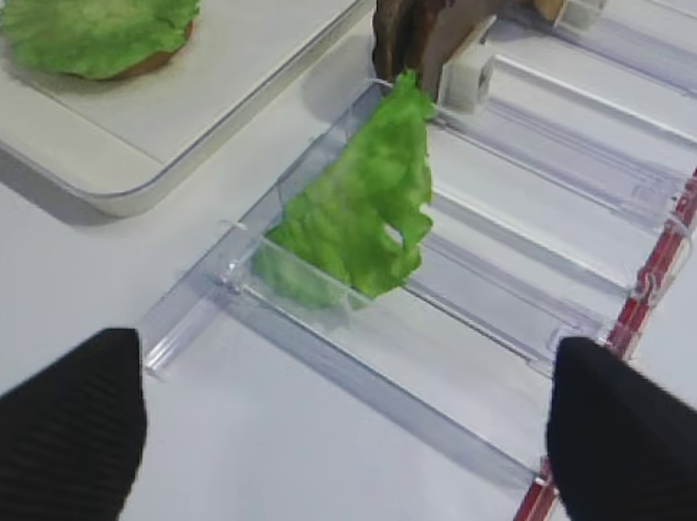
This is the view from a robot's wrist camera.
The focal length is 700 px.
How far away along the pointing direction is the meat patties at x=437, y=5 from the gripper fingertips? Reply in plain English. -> The remaining forward travel before the fingers are even with the meat patties at x=437, y=5 is 243 millimeters.
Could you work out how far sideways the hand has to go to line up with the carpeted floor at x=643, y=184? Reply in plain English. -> I can't tell, because I don't see any carpeted floor.
